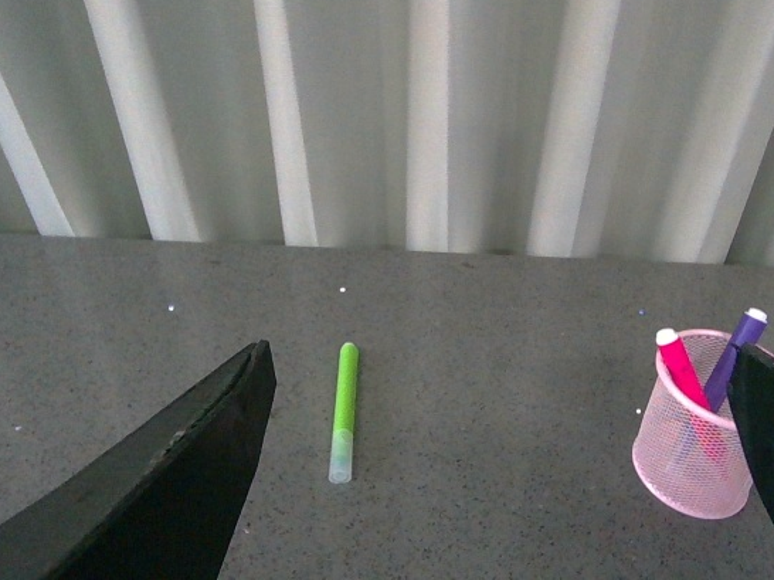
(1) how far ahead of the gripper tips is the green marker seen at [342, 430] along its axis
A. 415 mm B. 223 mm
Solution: B
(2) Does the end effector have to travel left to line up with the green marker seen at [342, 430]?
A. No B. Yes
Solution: B
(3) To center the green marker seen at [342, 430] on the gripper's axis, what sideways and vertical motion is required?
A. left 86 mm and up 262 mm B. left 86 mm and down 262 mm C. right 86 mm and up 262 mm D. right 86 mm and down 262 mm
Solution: B
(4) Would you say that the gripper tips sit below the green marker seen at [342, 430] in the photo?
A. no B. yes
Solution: A
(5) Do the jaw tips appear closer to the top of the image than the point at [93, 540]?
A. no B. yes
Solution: B
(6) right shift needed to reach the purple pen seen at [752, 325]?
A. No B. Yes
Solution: B
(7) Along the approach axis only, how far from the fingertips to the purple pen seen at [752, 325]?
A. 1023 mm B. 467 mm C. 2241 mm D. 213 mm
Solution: D
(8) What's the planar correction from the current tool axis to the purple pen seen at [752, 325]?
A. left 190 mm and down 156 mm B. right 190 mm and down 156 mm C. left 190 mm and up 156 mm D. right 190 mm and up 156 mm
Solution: B
